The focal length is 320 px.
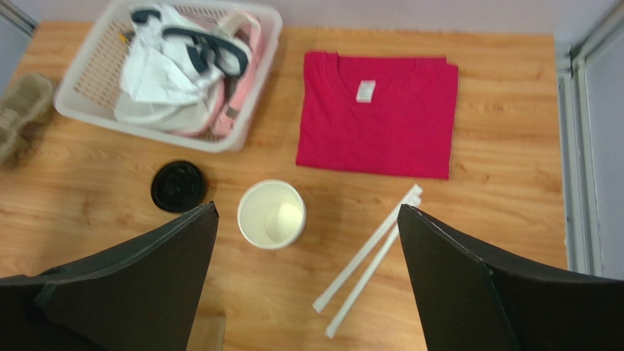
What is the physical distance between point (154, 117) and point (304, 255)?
1.108 ft

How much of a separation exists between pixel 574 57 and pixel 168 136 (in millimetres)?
698

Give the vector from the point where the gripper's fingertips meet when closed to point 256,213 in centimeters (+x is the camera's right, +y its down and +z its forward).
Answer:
(-6.8, 3.6, 27.3)

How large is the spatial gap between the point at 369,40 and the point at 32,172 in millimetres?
708

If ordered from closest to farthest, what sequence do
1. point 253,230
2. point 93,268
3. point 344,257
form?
1. point 93,268
2. point 253,230
3. point 344,257

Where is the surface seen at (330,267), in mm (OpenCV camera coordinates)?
(34, 141, 476)

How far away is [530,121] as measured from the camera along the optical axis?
49.9cm

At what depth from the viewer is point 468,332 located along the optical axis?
0.084 meters

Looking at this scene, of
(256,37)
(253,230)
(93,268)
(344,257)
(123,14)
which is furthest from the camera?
(123,14)

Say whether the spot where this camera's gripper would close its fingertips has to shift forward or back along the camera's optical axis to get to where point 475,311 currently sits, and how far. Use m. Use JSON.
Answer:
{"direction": "back", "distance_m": 0.069}

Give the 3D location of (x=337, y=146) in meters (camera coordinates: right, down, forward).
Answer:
(0.049, -0.046, 0.521)

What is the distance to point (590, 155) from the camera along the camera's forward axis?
48.8 cm

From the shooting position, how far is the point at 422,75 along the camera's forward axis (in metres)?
0.528

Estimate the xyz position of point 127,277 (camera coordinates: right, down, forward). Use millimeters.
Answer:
(-45, 26, 78)

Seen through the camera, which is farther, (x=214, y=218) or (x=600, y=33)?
(x=600, y=33)

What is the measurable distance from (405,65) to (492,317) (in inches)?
21.02

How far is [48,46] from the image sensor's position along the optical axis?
28.60 inches

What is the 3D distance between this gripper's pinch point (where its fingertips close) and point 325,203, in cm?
36.1

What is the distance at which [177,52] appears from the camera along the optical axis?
520 millimetres

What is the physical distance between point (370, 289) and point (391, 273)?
38 millimetres

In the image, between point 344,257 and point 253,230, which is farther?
point 344,257

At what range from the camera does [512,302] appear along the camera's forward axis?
6.6 centimetres

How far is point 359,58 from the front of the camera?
0.567 metres

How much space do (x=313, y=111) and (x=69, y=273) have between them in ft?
1.621

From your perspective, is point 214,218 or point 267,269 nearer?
point 214,218

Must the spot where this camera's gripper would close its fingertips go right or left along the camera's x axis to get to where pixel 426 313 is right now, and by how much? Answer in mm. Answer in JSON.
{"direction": "right", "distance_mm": 44}

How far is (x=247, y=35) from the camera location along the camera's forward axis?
0.536 meters
